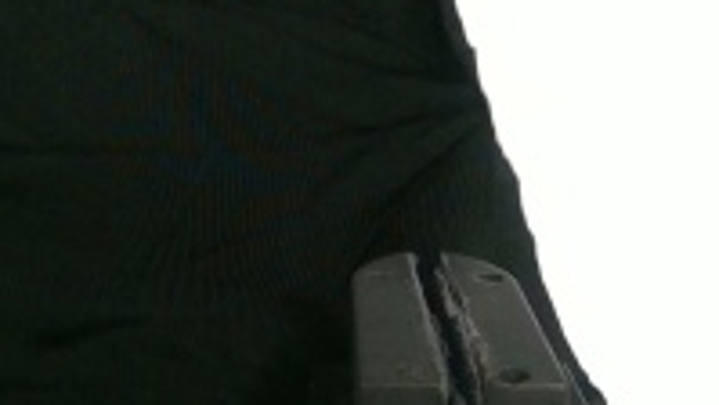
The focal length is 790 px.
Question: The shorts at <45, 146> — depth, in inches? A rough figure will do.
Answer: 6 in

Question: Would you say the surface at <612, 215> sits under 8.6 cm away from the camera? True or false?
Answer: False

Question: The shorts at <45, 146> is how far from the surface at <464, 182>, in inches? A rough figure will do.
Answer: 3 in

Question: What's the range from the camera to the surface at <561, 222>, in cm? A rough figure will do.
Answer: 16 cm

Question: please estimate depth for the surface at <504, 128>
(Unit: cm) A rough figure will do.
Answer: 17 cm

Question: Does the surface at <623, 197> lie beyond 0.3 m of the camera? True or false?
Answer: False

